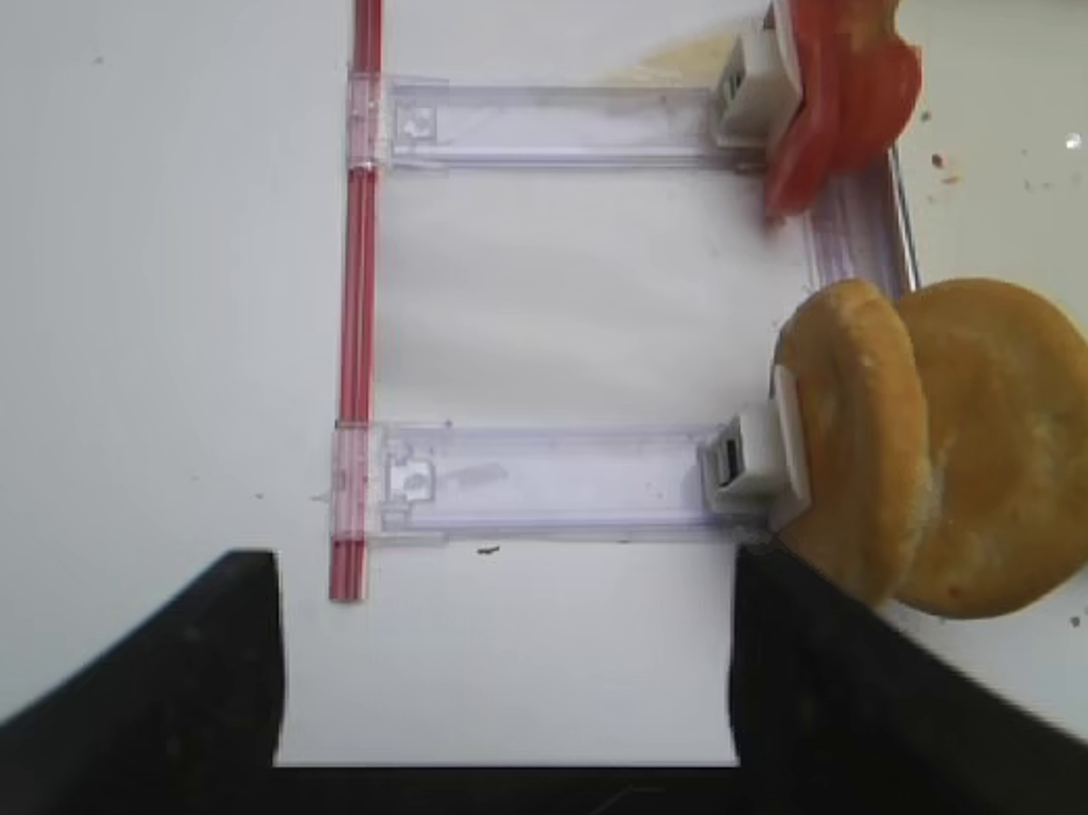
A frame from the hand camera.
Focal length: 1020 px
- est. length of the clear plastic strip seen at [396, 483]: 0.119 meters
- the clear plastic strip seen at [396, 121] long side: 0.131 meters
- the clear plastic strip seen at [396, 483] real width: 0.036 meters
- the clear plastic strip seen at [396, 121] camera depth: 0.375 meters
